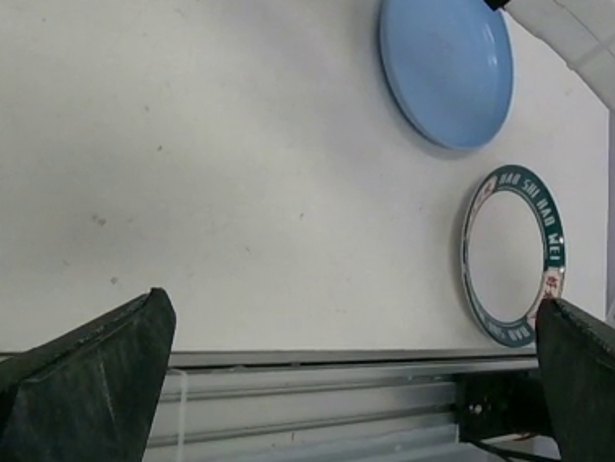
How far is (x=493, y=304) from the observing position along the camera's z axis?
2.227ft

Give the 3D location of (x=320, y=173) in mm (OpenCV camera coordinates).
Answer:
(12, -48, 543)

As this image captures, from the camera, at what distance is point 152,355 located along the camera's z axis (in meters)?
0.142

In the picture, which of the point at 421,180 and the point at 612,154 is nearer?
the point at 421,180

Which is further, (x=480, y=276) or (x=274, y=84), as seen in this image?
(x=480, y=276)

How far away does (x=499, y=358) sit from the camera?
691 millimetres

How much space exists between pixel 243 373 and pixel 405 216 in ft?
0.721

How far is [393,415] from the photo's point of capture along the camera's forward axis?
23.02 inches

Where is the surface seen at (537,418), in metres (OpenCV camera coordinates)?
(0.241, 0.197, 0.646)

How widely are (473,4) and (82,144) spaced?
1.459 feet

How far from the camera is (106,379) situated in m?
0.120

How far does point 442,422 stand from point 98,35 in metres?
0.461

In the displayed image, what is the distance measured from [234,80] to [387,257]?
212 millimetres

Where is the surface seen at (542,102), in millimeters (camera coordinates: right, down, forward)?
(294, -161, 770)

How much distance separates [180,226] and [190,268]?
3.1cm

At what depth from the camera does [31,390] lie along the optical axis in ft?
0.315

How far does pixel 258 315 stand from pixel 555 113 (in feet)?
1.659

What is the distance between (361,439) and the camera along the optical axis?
0.558m

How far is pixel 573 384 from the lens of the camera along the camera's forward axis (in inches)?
4.65

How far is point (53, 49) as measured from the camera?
415 millimetres

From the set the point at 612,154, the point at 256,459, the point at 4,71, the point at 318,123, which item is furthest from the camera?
the point at 612,154

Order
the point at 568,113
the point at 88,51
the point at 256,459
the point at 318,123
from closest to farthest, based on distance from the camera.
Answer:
1. the point at 88,51
2. the point at 256,459
3. the point at 318,123
4. the point at 568,113

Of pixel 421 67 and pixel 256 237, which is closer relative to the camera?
pixel 256 237
